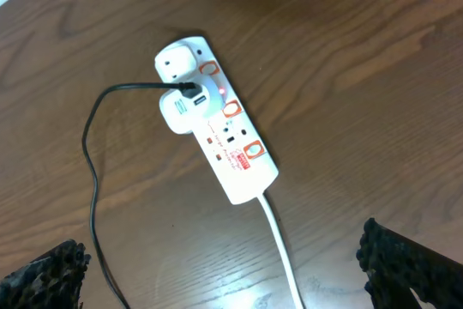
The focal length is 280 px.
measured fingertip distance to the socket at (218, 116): 9.5 inches.
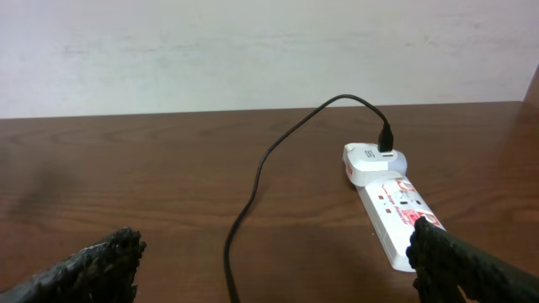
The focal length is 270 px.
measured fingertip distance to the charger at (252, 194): 10.8 inches.
